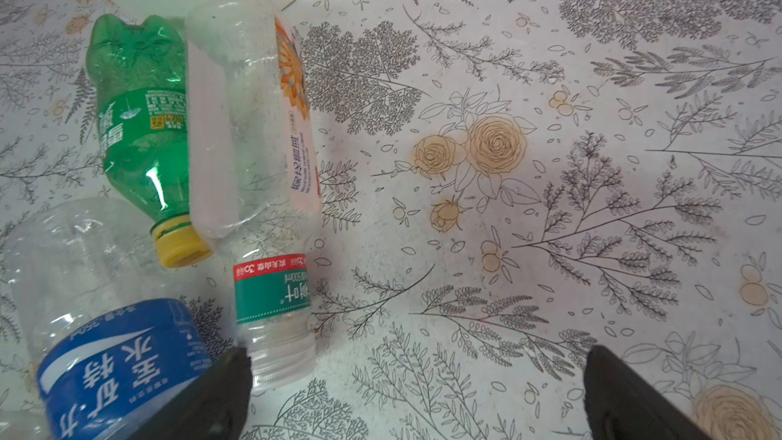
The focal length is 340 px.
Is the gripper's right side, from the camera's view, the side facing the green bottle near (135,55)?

no

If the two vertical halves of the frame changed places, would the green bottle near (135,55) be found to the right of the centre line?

yes

